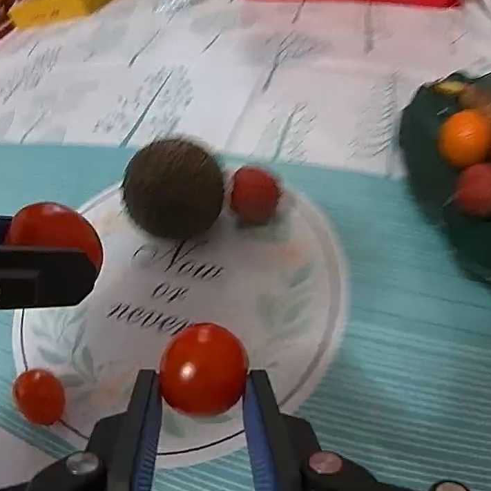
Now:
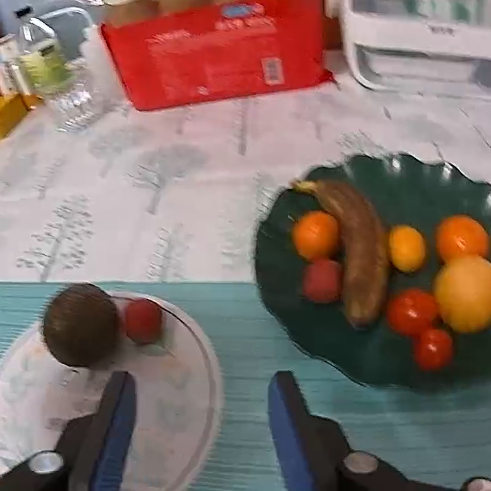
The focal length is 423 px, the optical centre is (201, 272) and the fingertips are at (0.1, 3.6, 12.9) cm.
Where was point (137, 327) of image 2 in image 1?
[246, 202]
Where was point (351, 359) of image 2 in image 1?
out of view
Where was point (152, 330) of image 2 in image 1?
[265, 209]
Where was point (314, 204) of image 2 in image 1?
[460, 107]
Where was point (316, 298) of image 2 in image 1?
[468, 205]
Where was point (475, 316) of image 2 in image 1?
out of view
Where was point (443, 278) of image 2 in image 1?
out of view
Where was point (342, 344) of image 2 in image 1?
out of view
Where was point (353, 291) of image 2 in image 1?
out of view
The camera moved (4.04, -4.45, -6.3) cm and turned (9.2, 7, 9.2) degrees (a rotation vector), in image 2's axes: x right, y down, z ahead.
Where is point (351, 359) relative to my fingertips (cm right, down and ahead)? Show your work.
Match in image 1: out of view, so can't triangulate
Estimated depth ≈ 25.3 cm
Right of the camera ≈ 9.6 cm
Down from the camera ≈ 5.5 cm
Offset = (right, down, depth) - fingertips = (9.6, 5.5, 25.3) - (0.1, 3.6, 12.9) = (9.5, 1.9, 12.4) cm
Between the fingers? no
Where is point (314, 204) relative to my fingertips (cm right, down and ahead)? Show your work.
Match in image 1: (460, 107)
Lens distortion: too large to triangulate
Estimated depth ≈ 35.6 cm
Right of the camera ≈ 9.9 cm
Down from the camera ≈ -5.9 cm
Offset = (right, down, depth) - fingertips = (9.9, -5.9, 35.6) - (0.1, 3.6, 12.9) = (9.8, -9.5, 22.7) cm
Between the fingers? no
